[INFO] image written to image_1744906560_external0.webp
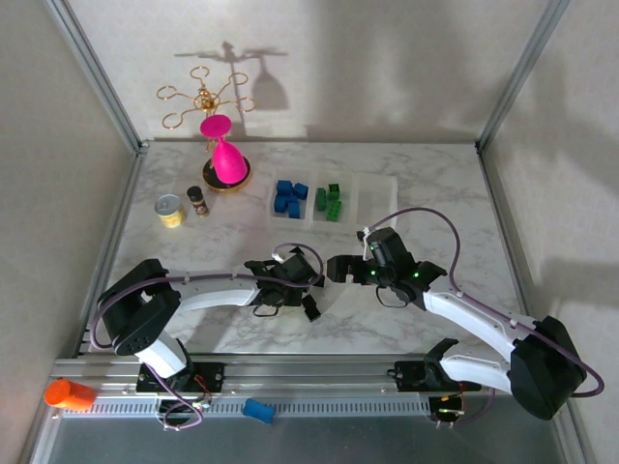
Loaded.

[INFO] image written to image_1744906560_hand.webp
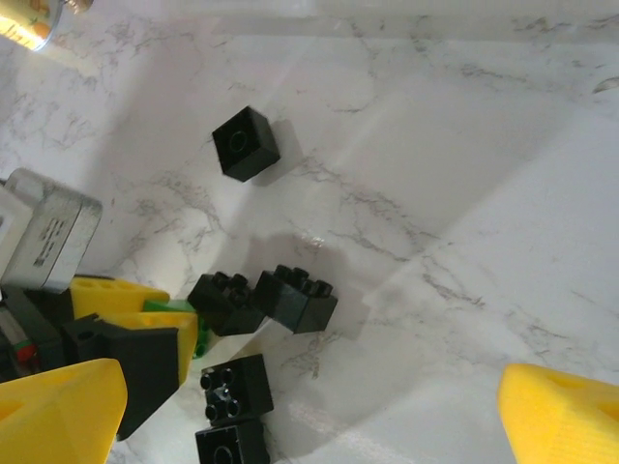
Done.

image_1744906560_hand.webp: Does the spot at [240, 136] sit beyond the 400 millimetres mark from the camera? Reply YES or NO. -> NO.
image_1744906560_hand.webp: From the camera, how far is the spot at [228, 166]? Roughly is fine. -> About 223 millimetres.
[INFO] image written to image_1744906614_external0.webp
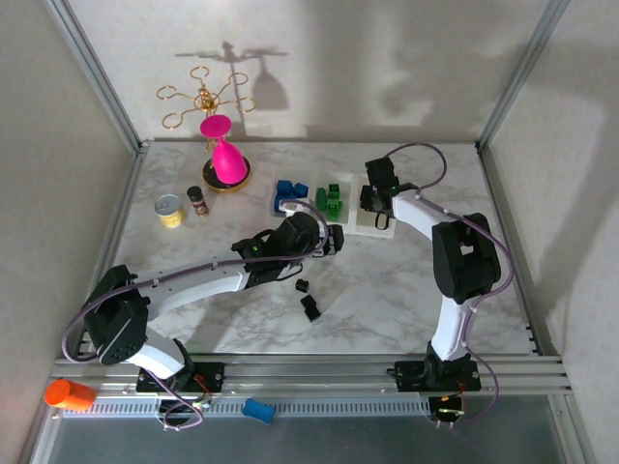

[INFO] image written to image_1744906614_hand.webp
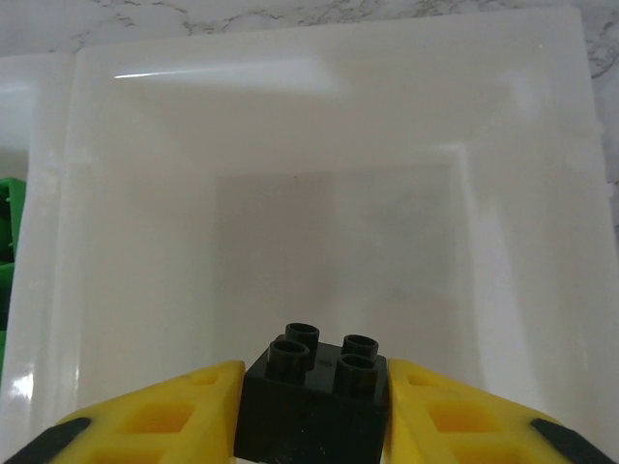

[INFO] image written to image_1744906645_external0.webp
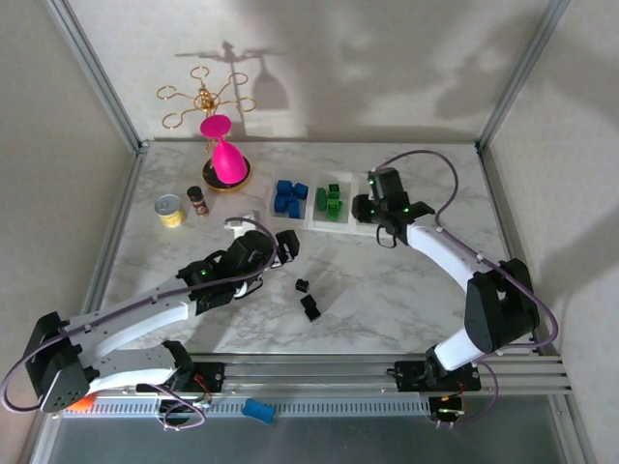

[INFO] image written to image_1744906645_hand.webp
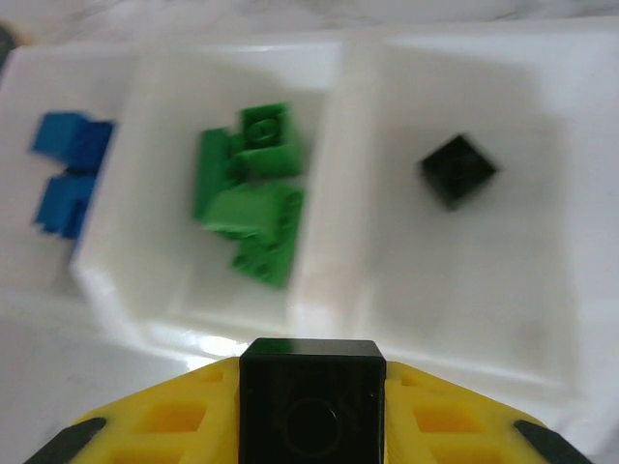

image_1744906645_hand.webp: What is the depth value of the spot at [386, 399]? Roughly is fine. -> About 71 millimetres.
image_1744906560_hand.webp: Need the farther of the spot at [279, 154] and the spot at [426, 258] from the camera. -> The spot at [279, 154].
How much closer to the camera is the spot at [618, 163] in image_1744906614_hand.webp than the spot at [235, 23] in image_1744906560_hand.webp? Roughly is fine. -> 120 millimetres.
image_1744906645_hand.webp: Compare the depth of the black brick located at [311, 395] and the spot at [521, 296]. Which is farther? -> The spot at [521, 296].
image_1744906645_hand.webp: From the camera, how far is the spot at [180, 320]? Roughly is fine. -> About 254 millimetres.
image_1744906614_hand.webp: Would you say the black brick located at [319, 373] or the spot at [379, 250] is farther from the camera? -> The spot at [379, 250].
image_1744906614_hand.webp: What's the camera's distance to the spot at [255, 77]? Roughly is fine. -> About 94 millimetres.
